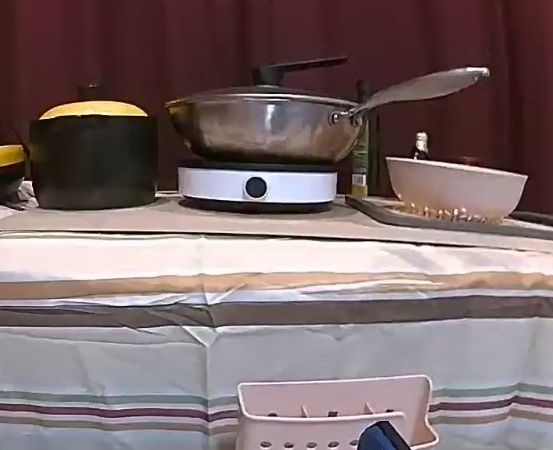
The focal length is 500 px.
the depth at pixel (425, 286)?
A) 26.1 cm
B) 59.9 cm
C) 90.8 cm
D) 39.5 cm
-> B
For pixel (420, 370) and pixel (277, 411), which is farther from the camera?
A) pixel (277, 411)
B) pixel (420, 370)
-> B
Pixel (445, 148) and pixel (276, 352): which one is nearer to the camera?
A) pixel (445, 148)
B) pixel (276, 352)
-> B
Pixel (79, 23) — depth?
A) 102.0 cm
B) 53.5 cm
C) 194.4 cm
-> A
Where along the depth axis is pixel (97, 45), counting from the camera?
A) 59.3 cm
B) 182.5 cm
C) 104.0 cm
D) 320.2 cm
-> C
Distance of pixel (277, 411) relative to pixel (276, 352)?
A) 15.6 cm
B) 6.0 cm
C) 9.7 cm
-> A
If you stretched a string from pixel (445, 148) straight to pixel (97, 45), how long would it be?
A) 38.3 cm
B) 181.8 cm
C) 83.5 cm
-> C
Compute the norm of the vector from pixel (79, 23) to pixel (425, 286).
A) 54.4 cm
B) 92.6 cm
C) 32.0 cm
D) 157.6 cm
-> B
